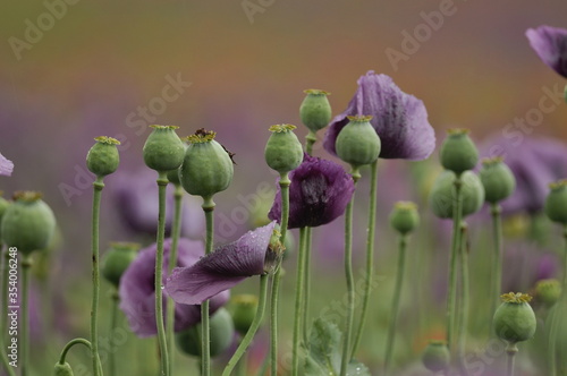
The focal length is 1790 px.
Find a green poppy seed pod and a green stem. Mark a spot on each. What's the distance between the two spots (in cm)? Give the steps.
Green poppy seed pod: at (205, 165), depth ~ 113.7 cm
Green stem: at (369, 256), depth ~ 125.3 cm
Difference in the image plane ~ 12.6 cm
Depth difference = 125.3 - 113.7 = 11.6 cm
Straight-line distance = sqrt(difference in the image plane**2 + depth difference**2) = sqrt(12.6**2 + 11.6**2) = 17.1 cm
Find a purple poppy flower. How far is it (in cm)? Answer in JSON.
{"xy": [222, 267], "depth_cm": 113.4}
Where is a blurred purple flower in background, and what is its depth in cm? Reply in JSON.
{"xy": [388, 119], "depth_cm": 129.2}
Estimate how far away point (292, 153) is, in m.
1.163
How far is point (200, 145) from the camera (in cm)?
114.3
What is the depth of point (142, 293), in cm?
138.1
